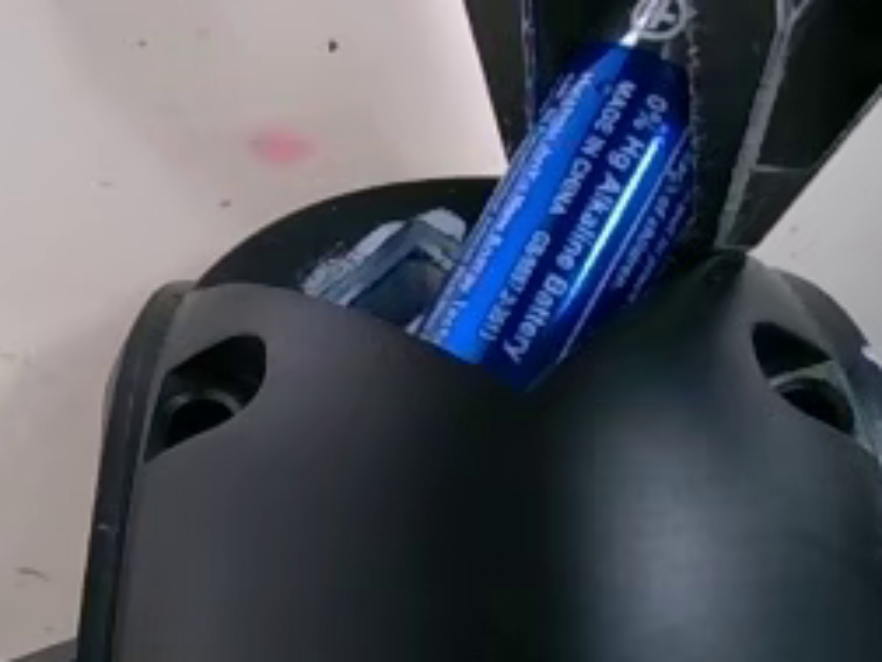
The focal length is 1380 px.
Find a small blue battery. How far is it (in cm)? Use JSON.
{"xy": [586, 218], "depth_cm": 9.4}
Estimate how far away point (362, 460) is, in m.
0.093
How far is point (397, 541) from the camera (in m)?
0.090
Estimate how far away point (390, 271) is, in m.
0.094
